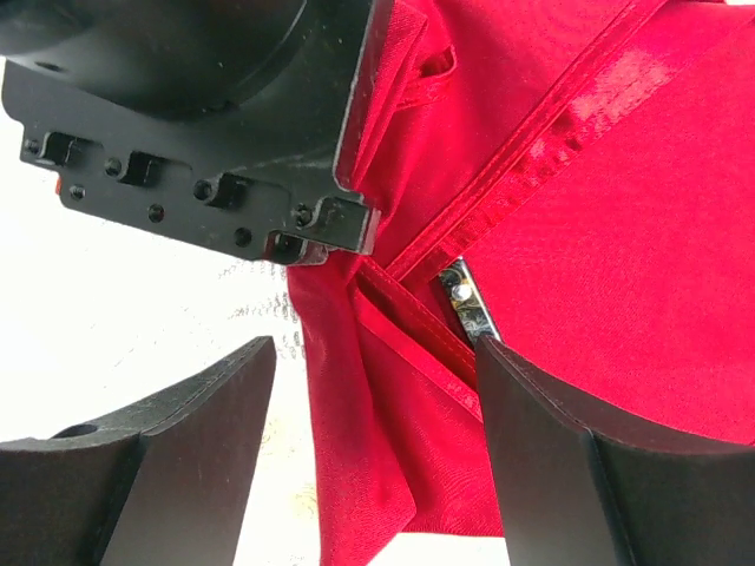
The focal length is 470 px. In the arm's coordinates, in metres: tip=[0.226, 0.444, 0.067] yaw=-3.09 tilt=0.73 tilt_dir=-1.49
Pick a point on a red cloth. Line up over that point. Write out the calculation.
Red cloth: at (591, 118)
Where the gripper would land: (377, 325)
Offset right in the image ≈ 0.073 m
Offset up in the image ≈ 0.075 m
Image right, in the arm's axes = (cos(yaw), sin(yaw)) = (cos(-3.09), sin(-3.09)) = (-0.999, -0.052)
Image up, in the arm's axes = (-sin(yaw), cos(yaw)) = (0.052, -0.999)
Move = offset right * image right + offset up * image up = 0.073 * (-0.999, -0.052) + 0.075 * (0.052, -0.999) = (-0.069, -0.079) m
New position = tip + move = (0.226, 0.444) + (-0.069, -0.079) = (0.157, 0.365) m
Length of the move = sqrt((-0.069)^2 + (-0.079)^2) = 0.105 m
Already lined up (within 0.02 m)? 0.105 >= 0.02, so no
